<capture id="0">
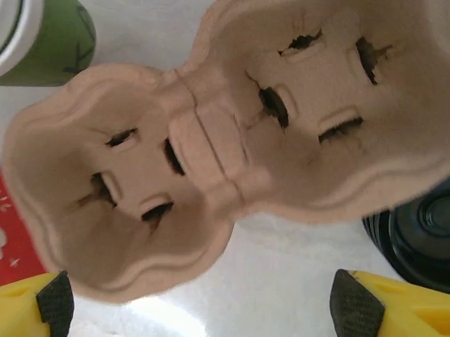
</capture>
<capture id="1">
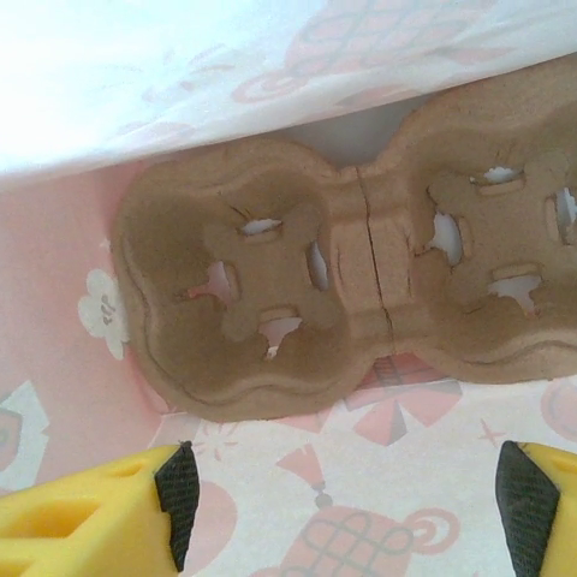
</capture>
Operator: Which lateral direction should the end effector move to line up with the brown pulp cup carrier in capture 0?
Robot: right
